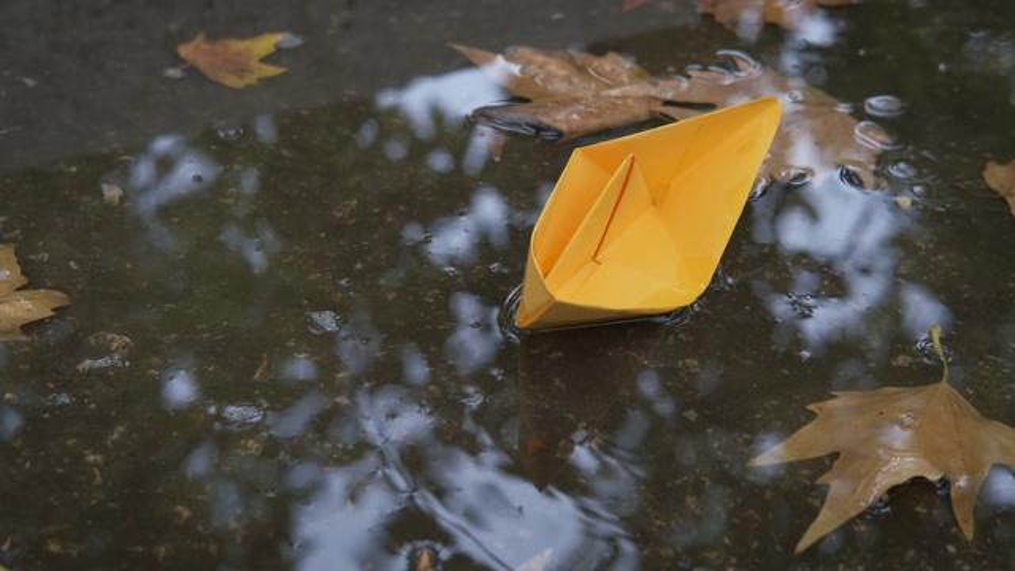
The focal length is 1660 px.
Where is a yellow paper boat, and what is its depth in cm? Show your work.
Pixel: (643, 218)
Opposite edges: (516, 322), (779, 103)
Apparent size = √((779 − 516)² + (322 − 103)²) = 342 px
Real size ≈ 18.3 cm
Distance = focal length × real size ÷ apparent size = 1660 × 18.3 ÷ 342 = 88.8 cm
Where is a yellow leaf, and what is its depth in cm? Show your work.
Pixel: (232, 57)
Opposite edges: (180, 56), (284, 68)
Apparent size = √((284 − 180)² + (68 − 56)²) = 105 px
Real size ≈ 6.8 cm
Distance = focal length × real size ÷ apparent size = 1660 × 6.8 ÷ 105 = 107.5 cm
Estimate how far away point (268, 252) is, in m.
0.926
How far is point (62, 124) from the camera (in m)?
1.016
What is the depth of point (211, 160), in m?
0.991
